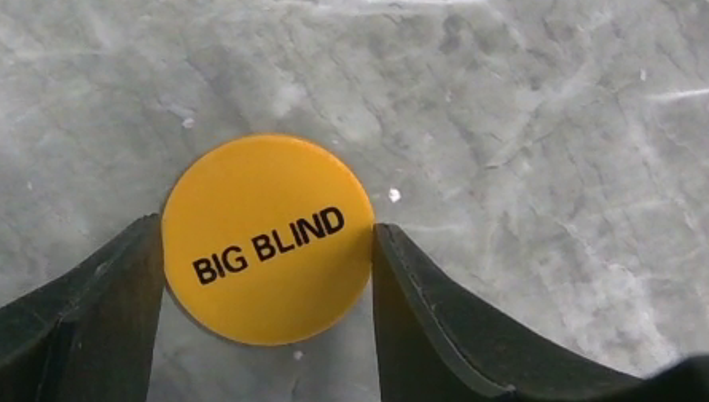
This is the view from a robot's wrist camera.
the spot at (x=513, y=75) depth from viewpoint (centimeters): 16.5
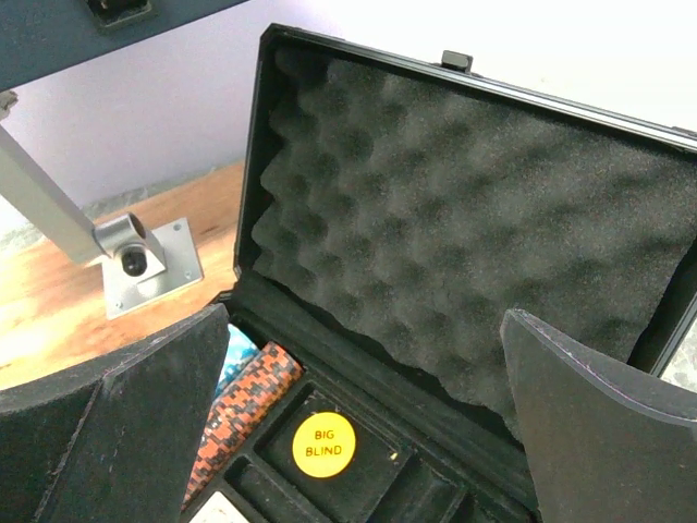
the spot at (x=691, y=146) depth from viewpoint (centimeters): 19.9
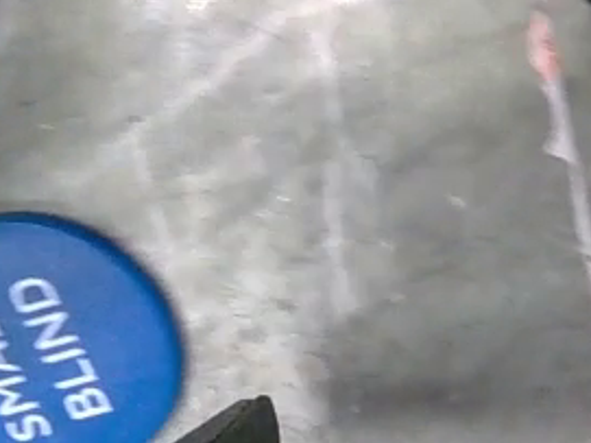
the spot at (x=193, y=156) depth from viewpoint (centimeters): 15.8
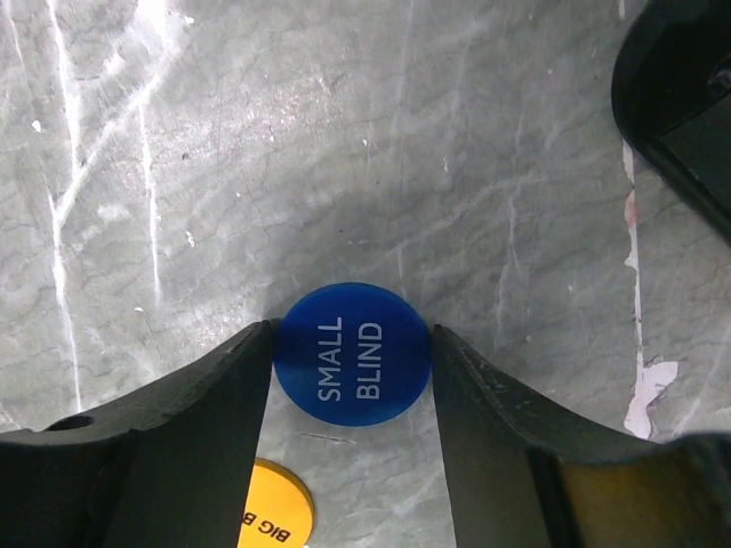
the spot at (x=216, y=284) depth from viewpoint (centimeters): 14.9
